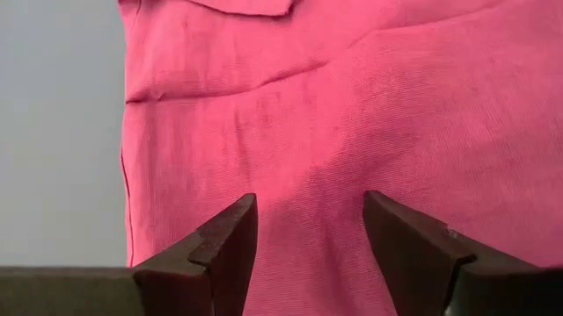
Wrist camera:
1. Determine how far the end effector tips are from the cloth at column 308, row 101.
Looks like 48 millimetres.
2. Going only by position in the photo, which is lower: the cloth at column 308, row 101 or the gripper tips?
In the photo, the gripper tips appear lower than the cloth at column 308, row 101.
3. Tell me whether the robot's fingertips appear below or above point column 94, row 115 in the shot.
In the shot, the robot's fingertips are below point column 94, row 115.
